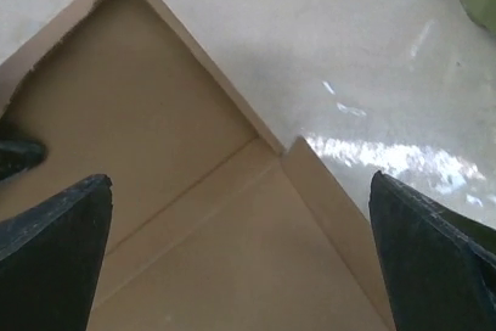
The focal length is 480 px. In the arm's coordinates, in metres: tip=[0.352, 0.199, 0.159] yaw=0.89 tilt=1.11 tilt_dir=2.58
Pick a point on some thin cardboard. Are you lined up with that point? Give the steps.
Thin cardboard: pixel (242, 298)
Where the gripper would land if it went straight down: (296, 206)
Error right in the picture ≈ -0.033 m
Error up in the picture ≈ -0.053 m
Picture right, in the arm's axes = (cos(yaw), sin(yaw)) = (cos(0.89), sin(0.89)) = (0.629, 0.777)
Picture up, in the arm's axes = (-sin(yaw), cos(yaw)) = (-0.777, 0.629)
Move = error right · picture right + error up · picture up = -0.033 · (0.629, 0.777) + (-0.053) · (-0.777, 0.629) = (0.020, -0.059) m
Target = tip + move = (0.352, 0.199) + (0.020, -0.059) = (0.372, 0.140) m
Length of the move = √(0.020² + (-0.059)²) = 0.062 m
Lined up (within 0.02 m)? 0.062 ≥ 0.02, so no
